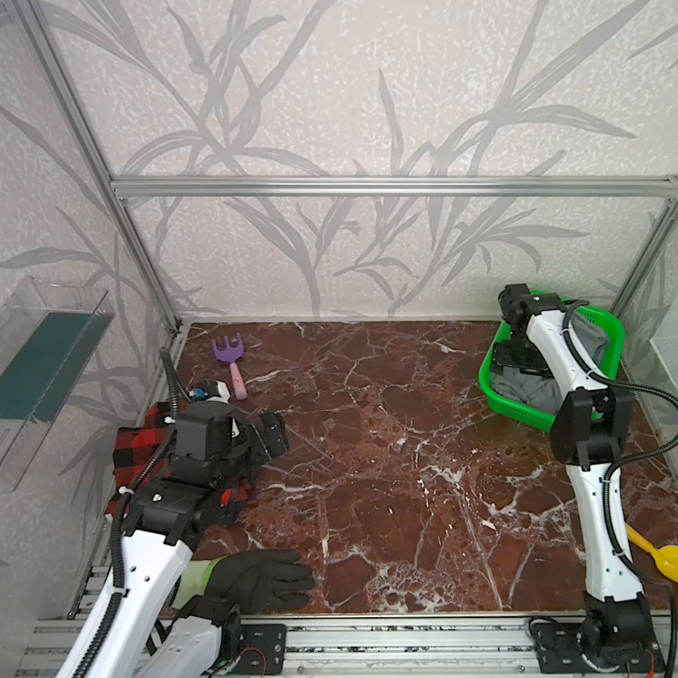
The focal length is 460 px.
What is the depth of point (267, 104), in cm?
86.8
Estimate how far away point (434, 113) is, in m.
0.887
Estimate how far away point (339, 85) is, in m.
0.845
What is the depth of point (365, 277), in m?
1.190
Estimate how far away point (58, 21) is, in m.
0.755
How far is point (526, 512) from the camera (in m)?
0.914
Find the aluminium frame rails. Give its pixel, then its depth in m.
(354, 650), 0.767 m
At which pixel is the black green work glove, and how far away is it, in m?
(213, 588), 0.816 m
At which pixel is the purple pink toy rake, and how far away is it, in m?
(230, 352), 1.170 m
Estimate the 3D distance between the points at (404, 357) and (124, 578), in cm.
81.9
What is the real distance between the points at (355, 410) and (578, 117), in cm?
75.1
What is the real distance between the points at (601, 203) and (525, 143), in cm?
24.4
